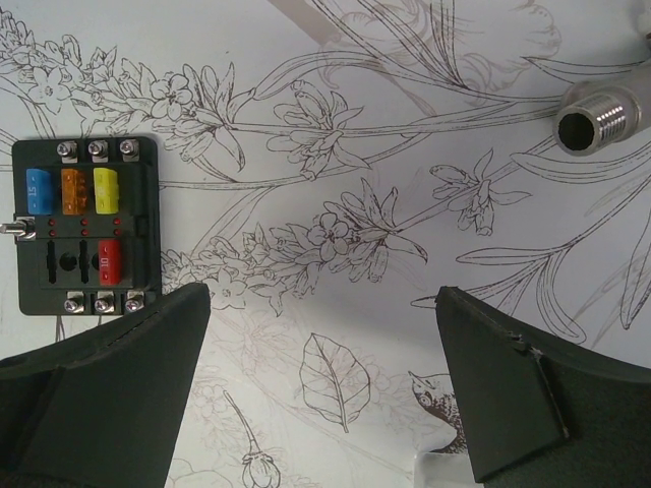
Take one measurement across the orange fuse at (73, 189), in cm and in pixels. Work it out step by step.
True size: about 1.9 cm
Opposite edges: (73, 168), (75, 214)
Apparent size = sqrt((75 - 73)^2 + (214 - 168)^2) = 46 px
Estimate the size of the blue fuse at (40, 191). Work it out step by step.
True size: about 1.9 cm
Opposite edges: (40, 170), (40, 215)
Apparent size = 215 - 170 = 45 px
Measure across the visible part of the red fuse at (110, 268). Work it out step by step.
True size: about 1.9 cm
Opposite edges: (110, 240), (110, 285)
Apparent size = 285 - 240 = 45 px
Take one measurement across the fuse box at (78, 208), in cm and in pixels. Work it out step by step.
True size: about 8.4 cm
Opposite edges: (77, 140), (82, 314)
Apparent size = sqrt((82 - 77)^2 + (314 - 140)^2) = 174 px
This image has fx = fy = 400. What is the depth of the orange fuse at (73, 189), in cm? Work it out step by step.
Depth = focal length * true size / apparent size = 400 * 1.9 / 46 = 16.5 cm
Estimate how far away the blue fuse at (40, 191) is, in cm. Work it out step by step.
Depth = focal length * true size / apparent size = 400 * 1.9 / 45 = 16.9 cm
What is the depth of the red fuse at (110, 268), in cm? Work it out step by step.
Depth = focal length * true size / apparent size = 400 * 1.9 / 45 = 16.9 cm
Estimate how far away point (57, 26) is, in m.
0.193
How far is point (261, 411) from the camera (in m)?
0.195
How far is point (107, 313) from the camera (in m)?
0.192
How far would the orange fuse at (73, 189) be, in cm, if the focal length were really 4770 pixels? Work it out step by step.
Depth = focal length * true size / apparent size = 4770 * 1.9 / 46 = 197.0 cm
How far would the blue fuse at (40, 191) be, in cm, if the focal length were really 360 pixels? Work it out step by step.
Depth = focal length * true size / apparent size = 360 * 1.9 / 45 = 15.2 cm
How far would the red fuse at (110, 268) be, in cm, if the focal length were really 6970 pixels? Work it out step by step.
Depth = focal length * true size / apparent size = 6970 * 1.9 / 45 = 294.3 cm
